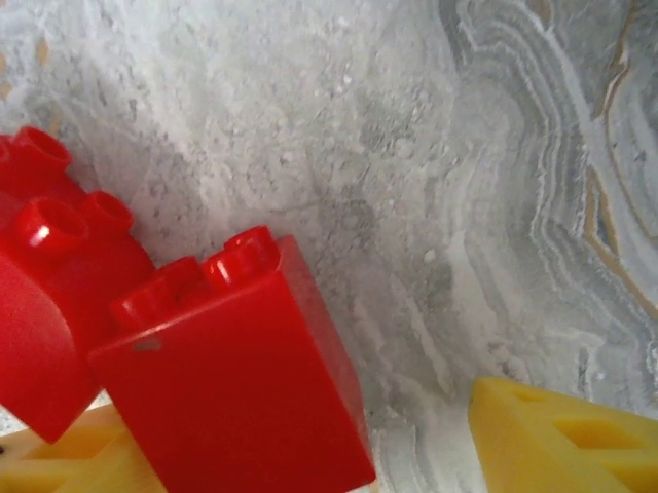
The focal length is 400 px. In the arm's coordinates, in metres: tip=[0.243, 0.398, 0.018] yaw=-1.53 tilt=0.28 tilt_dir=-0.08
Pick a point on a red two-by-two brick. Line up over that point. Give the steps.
Red two-by-two brick: at (227, 375)
Going straight down, the gripper lands at: (334, 398)
Error right in the image ~ -0.017 m
Error up in the image ~ 0.022 m
Image right, in the arm's axes = (cos(yaw), sin(yaw)) = (cos(-1.53), sin(-1.53)) = (0.041, -0.999)
Image up, in the arm's axes = (-sin(yaw), cos(yaw)) = (0.999, 0.041)
Move = error right * image right + error up * image up = -0.017 * (0.041, -0.999) + 0.022 * (0.999, 0.041) = (0.021, 0.018) m
New position = tip + move = (0.243, 0.398) + (0.021, 0.018) = (0.264, 0.416) m
Distance to move = sqrt(0.021**2 + 0.018**2) = 0.028 m
Lined up before moving (within 0.02 m)? 0.028 >= 0.02, so no
